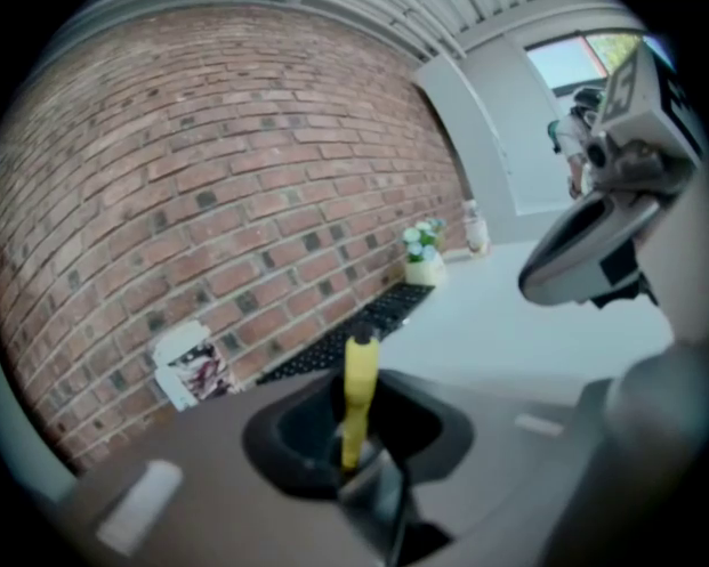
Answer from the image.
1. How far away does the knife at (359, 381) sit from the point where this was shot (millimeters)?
74
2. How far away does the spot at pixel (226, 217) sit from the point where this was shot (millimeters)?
285
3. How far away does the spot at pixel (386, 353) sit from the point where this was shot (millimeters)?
282
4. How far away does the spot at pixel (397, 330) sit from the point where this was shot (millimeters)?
327
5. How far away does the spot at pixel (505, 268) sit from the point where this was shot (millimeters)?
358
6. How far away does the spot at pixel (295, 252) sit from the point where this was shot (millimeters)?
368
